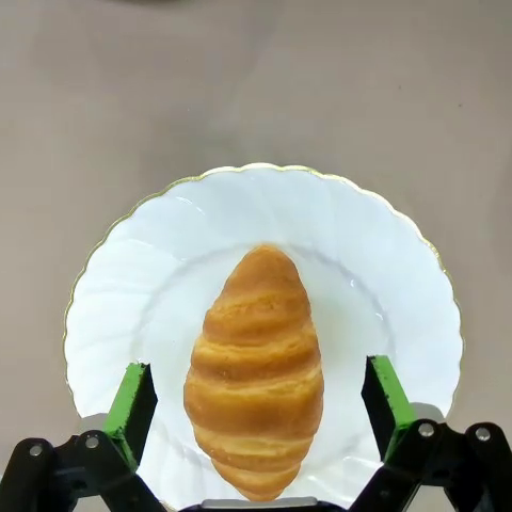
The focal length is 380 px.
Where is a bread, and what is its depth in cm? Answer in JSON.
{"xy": [255, 368], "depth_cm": 16.4}
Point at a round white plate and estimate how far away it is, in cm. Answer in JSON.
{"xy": [155, 277], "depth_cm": 19.3}
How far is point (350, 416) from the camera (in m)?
0.205
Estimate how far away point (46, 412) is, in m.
0.225
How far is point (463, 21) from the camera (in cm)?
16.4
